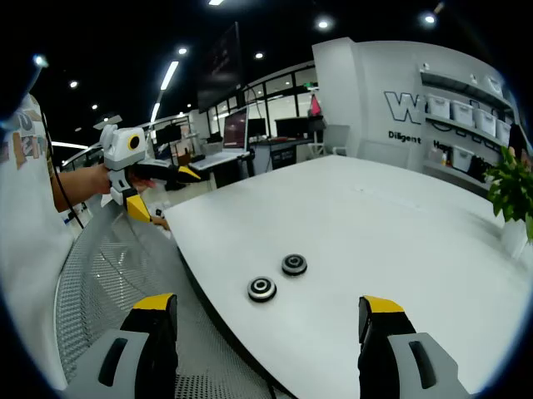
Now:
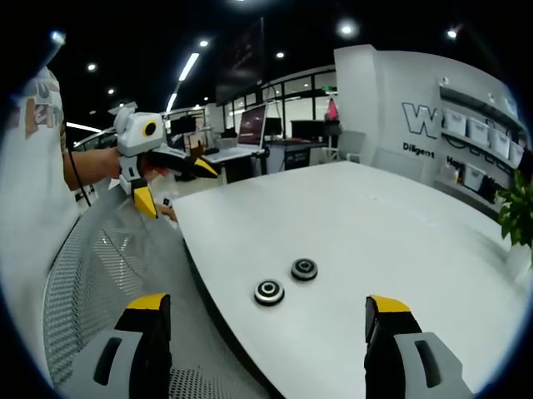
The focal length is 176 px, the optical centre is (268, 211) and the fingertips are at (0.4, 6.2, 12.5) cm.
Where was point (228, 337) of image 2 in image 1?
[228, 335]
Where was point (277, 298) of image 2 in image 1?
[269, 294]
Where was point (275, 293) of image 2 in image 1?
[267, 290]
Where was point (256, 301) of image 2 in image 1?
[249, 298]
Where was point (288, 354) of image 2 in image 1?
[284, 349]
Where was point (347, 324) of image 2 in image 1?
[340, 317]
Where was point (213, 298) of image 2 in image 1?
[211, 301]
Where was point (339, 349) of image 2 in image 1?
[334, 342]
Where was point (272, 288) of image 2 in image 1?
[264, 285]
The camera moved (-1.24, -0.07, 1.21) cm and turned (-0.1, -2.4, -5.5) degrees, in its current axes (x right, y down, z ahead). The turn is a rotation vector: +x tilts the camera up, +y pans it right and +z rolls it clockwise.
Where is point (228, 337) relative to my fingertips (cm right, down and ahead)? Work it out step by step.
Same point in image 1: (228, 335)
Lens distortion: too large to triangulate
Depth by eye ≈ 19.3 cm
Right of the camera ≈ -5.5 cm
Down from the camera ≈ 17.4 cm
From the fingertips = (right, down, depth) - fingertips = (-5.5, 17.4, 19.3) - (0.4, 6.2, 12.5) = (-5.9, 11.2, 6.8) cm
Between the fingers? no
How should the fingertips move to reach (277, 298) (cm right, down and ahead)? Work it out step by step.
Same point in image 1: (269, 294)
Lens distortion: small
Without the rotation = (269, 294) rotated by (0.1, 2.4, 5.5) degrees = (268, 294)
Disparity in x = 268 - 277 = -9 px, too small to triangulate
Depth by eye ≈ 22.2 cm
Right of the camera ≈ 1.2 cm
Down from the camera ≈ 12.0 cm
From the fingertips = (right, down, depth) - fingertips = (1.2, 12.0, 22.2) - (0.4, 6.2, 12.5) = (0.8, 5.8, 9.7) cm
Between the fingers? no
